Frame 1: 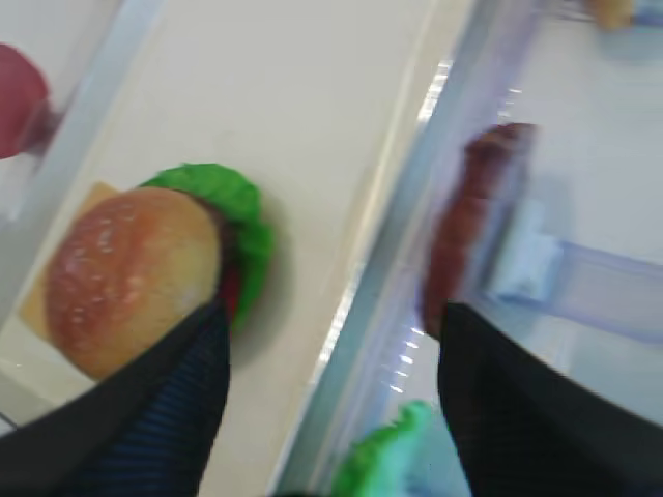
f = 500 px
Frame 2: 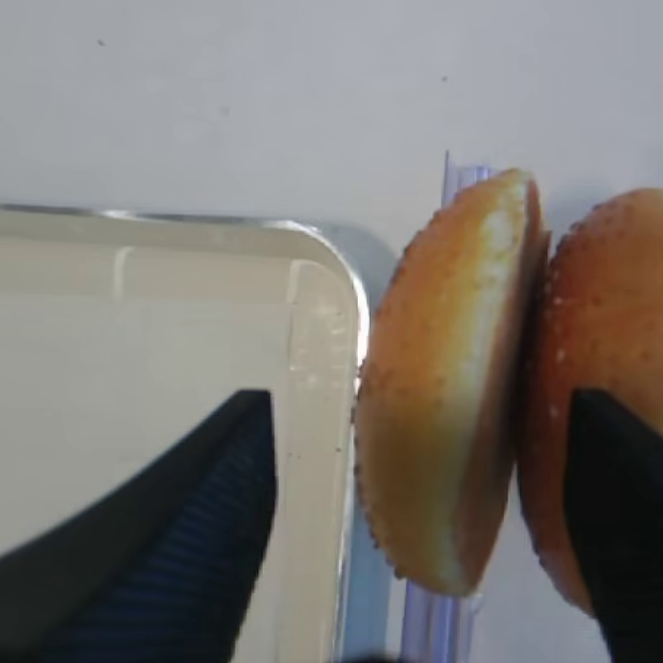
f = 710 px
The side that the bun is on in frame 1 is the left.
